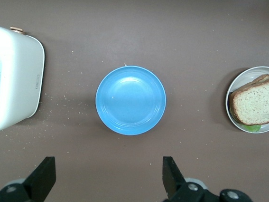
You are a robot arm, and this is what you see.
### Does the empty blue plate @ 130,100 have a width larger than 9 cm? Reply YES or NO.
YES

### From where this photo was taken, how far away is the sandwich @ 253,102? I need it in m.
From where the picture was taken, the sandwich @ 253,102 is about 0.501 m away.

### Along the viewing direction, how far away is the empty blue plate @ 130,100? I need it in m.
From where the picture was taken, the empty blue plate @ 130,100 is about 0.535 m away.

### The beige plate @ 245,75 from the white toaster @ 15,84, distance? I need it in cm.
The straight-line distance between the beige plate @ 245,75 and the white toaster @ 15,84 is 60.6 cm.

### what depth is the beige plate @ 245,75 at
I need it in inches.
From the viewpoint of this photo, the beige plate @ 245,75 is 21.1 in away.

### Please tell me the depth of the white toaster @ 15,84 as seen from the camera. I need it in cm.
The range from the camera to the white toaster @ 15,84 is 38.0 cm.

